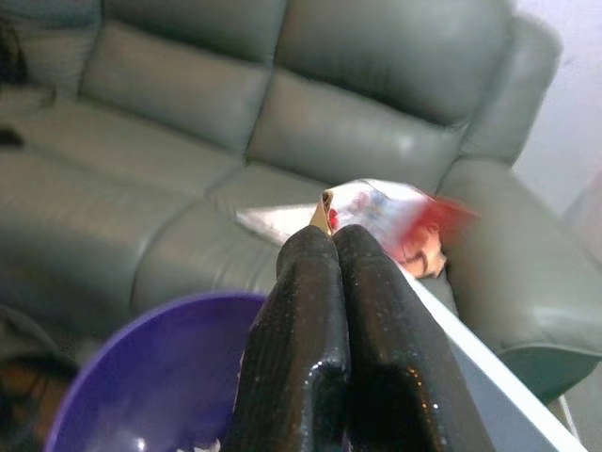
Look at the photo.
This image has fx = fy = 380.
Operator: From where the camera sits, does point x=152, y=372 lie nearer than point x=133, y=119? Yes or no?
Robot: Yes
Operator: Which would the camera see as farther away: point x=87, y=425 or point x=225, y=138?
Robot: point x=225, y=138
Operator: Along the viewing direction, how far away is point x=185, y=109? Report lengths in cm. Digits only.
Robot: 96.5
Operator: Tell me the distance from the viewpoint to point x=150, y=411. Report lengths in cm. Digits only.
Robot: 41.6
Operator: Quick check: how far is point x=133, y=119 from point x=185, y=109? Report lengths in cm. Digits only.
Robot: 14.1
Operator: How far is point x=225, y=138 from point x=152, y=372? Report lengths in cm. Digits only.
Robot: 68.8
